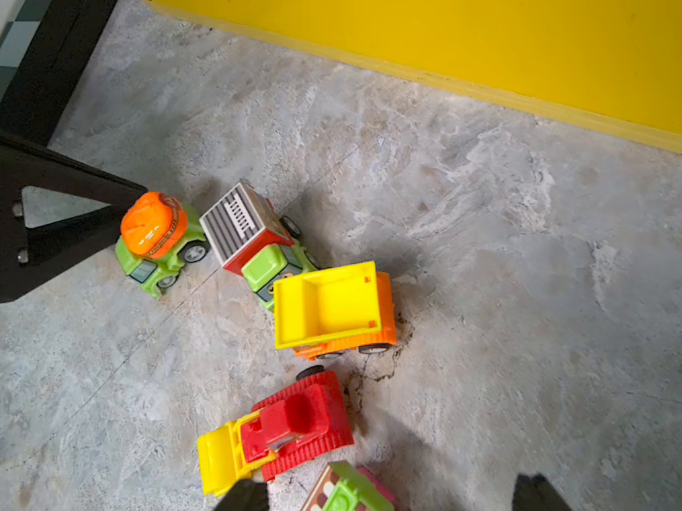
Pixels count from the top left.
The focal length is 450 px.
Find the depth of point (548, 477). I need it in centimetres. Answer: I'd estimate 15.5 centimetres.
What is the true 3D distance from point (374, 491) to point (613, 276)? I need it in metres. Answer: Straight line: 0.113 metres.
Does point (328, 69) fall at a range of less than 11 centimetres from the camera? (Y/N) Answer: N
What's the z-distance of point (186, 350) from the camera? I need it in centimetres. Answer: 24.2 centimetres or so.
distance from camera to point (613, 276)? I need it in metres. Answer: That's 0.160 metres.
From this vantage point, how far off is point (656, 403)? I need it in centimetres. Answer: About 14.6 centimetres from the camera.
